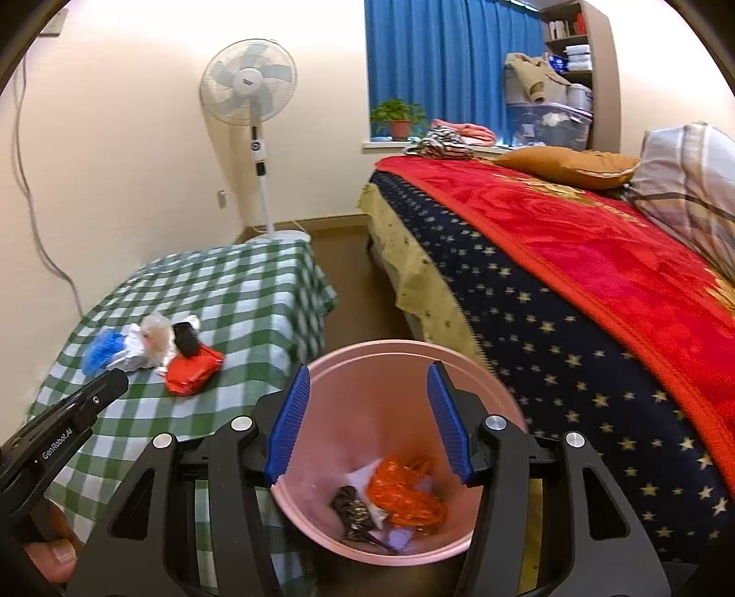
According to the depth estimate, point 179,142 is 76.0 centimeters from the camera.
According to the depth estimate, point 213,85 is 82.2 centimeters from the camera.
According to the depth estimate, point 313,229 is 164.0 centimeters from the camera.
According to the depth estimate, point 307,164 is 141.9 centimeters from the camera.
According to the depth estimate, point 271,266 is 49.6 centimeters from the camera.
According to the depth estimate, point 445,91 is 173.7 centimeters from the camera.
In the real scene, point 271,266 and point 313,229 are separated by 121.0 centimeters, point to point.
